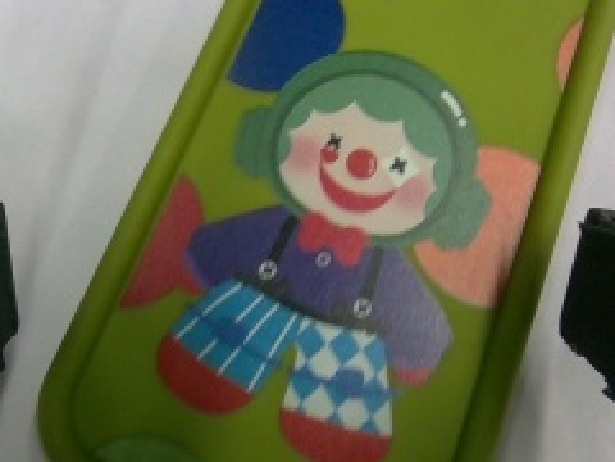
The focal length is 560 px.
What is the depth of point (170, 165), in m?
0.109
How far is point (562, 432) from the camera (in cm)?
10.1
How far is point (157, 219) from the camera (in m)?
0.106
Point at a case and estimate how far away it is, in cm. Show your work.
Position in the image: (283, 373)
Edge pixels: (159, 142), (548, 256)
Size in pixels = √((548 − 159)² + (256 − 142)²) = 405 px
True size ≈ 7.5 cm
Depth = focal length × true size / size in pixels = 560 × 7.5 / 405 = 10.4 cm
